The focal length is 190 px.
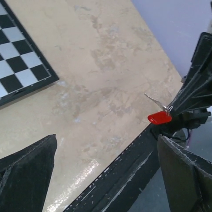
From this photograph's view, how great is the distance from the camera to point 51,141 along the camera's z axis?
0.438 feet

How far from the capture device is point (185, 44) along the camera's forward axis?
788mm

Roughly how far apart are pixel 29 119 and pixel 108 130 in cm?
20.1

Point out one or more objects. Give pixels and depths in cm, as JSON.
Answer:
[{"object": "red-headed key", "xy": [159, 117], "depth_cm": 27.3}]

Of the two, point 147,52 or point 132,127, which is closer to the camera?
point 132,127

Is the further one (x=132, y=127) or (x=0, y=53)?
(x=132, y=127)

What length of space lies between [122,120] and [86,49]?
0.242m

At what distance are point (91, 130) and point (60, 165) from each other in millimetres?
117

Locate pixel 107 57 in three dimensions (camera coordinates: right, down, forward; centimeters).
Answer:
(0.6, -15.6, 62.2)

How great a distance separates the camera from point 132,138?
553mm

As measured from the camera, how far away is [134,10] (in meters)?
0.820

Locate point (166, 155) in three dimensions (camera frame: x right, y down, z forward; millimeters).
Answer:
(39, 31, 118)

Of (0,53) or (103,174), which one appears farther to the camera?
(103,174)

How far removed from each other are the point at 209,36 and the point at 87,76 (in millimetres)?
353

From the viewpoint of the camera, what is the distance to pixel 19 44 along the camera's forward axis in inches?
17.69

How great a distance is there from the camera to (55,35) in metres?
0.540

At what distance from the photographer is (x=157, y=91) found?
2.309 ft

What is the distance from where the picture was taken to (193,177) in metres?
0.077
